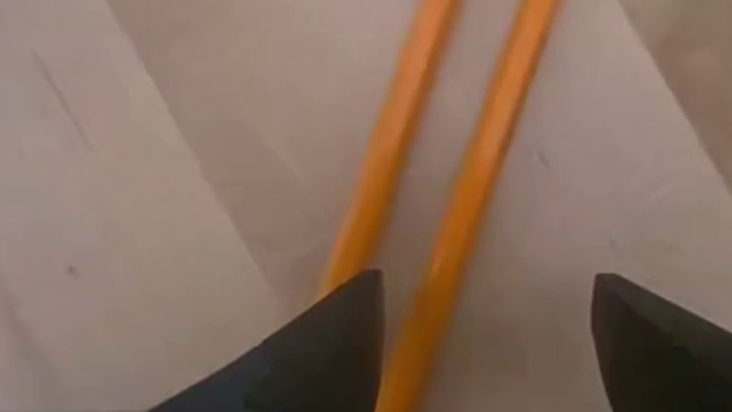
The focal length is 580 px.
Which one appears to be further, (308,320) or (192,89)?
(192,89)

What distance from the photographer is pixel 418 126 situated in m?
0.12

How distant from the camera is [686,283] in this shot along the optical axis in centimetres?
11.1

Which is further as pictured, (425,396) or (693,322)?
(425,396)

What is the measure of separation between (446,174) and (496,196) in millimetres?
11

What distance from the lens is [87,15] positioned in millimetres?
127

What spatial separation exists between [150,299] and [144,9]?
0.196 feet

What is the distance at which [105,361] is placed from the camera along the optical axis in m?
0.12

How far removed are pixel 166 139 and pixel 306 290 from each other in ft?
0.14

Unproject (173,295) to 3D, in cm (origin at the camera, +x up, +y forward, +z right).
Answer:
(-1.8, 12.2, -3.8)

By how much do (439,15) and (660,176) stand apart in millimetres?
56

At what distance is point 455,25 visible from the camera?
0.389 ft

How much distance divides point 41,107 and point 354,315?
8.5 centimetres

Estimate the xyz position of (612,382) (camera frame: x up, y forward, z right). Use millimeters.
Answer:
(-30, 91, 41)

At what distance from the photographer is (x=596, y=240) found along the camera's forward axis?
11.3 centimetres

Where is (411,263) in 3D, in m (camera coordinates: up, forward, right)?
(-0.012, 0.117, 0.010)

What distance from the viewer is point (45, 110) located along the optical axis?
0.13 meters

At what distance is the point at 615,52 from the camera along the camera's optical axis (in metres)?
0.12

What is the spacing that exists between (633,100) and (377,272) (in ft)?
0.21

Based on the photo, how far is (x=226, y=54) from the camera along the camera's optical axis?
123 mm
